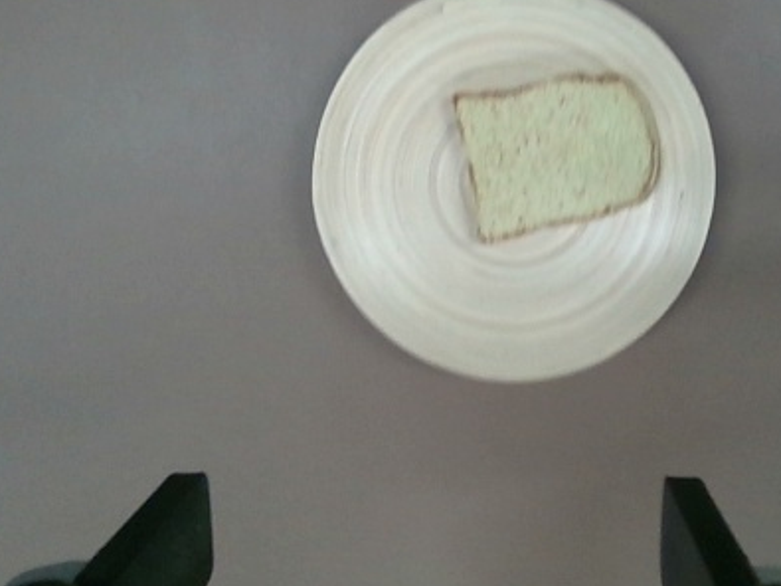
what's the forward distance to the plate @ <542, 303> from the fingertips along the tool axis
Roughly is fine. I'd say 44 cm.
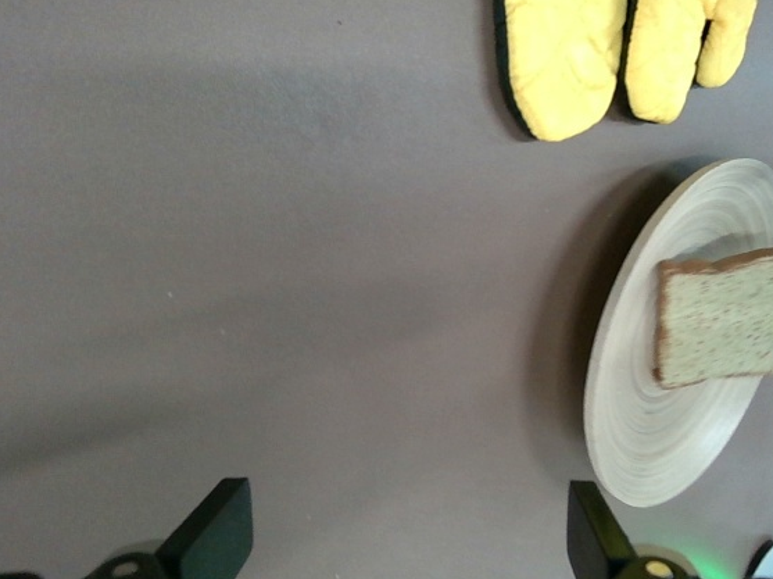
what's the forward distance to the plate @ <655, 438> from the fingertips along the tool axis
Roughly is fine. I'd say 31 cm.
